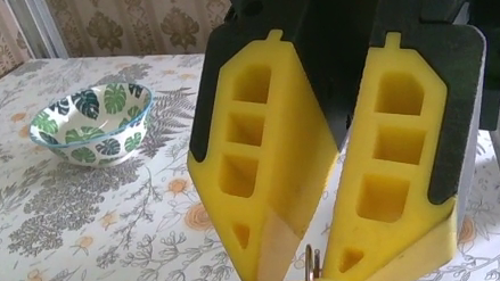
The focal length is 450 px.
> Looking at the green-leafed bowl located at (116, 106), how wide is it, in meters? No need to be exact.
I'd put it at 0.12 meters.
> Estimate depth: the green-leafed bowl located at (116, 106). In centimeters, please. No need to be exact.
51 centimeters or so.
